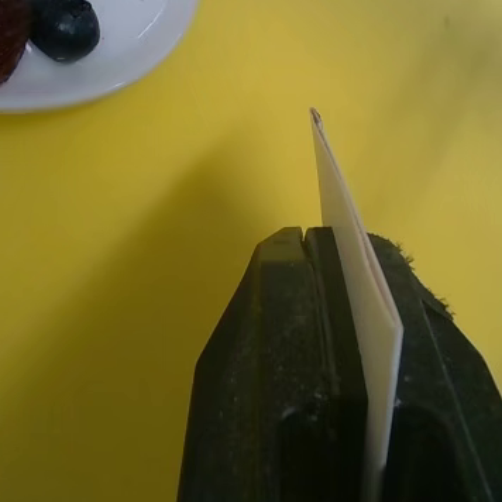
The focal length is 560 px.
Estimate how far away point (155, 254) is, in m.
0.11
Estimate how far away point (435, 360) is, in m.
0.06
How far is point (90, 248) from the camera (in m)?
0.10
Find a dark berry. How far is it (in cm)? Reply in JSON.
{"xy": [65, 33], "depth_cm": 9.1}
